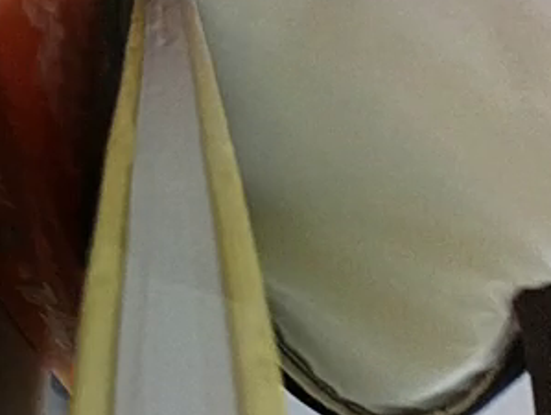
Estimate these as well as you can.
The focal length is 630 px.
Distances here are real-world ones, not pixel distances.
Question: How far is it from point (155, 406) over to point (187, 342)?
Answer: 7mm

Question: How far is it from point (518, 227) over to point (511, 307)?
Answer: 32mm

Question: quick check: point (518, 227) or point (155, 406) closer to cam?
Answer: point (155, 406)

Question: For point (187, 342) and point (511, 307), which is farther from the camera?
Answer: point (511, 307)

